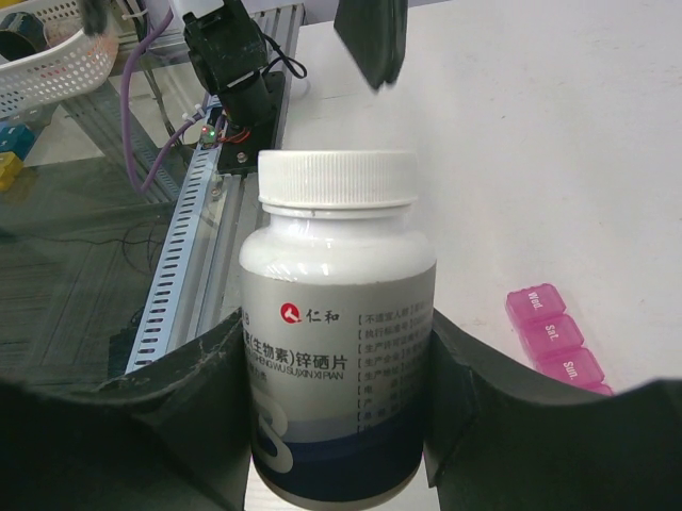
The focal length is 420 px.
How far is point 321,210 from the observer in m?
0.09

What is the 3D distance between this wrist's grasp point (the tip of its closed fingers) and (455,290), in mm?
249

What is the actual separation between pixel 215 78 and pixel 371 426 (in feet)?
1.53

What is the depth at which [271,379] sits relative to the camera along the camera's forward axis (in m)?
0.10

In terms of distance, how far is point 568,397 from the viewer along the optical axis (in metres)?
0.06

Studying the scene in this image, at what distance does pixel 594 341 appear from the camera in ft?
1.08

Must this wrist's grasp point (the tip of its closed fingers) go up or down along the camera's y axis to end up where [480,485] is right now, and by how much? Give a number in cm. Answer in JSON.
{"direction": "down", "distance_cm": 2.4}

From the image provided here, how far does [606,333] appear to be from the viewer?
33.1 centimetres

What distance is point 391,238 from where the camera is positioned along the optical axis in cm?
9.3

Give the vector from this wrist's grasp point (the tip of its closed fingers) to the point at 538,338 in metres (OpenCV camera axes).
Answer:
(0.153, 0.044, 0.169)

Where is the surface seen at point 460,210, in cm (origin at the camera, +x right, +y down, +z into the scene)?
(12.1, -4.9, 42.4)

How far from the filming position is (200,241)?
1.546 feet

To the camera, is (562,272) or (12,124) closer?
(562,272)

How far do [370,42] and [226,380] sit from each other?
0.421ft

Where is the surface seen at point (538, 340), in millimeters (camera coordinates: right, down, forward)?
(151, 63, 317)

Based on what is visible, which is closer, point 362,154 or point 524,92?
point 362,154

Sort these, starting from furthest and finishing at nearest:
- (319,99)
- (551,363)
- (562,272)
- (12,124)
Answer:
(12,124), (319,99), (562,272), (551,363)

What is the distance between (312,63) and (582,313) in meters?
0.51

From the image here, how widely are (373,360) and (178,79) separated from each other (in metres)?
0.79

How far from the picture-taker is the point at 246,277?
9.7cm

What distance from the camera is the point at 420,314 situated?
0.325 ft

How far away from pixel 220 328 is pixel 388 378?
4.8 cm

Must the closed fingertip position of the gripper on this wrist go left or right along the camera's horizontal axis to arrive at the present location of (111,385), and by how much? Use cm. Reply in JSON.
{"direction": "left", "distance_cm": 4.0}

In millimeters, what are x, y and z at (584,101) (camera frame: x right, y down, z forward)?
(281, -183, 477)

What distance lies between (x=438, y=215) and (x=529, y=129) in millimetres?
160

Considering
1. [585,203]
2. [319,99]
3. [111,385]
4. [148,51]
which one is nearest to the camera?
[111,385]
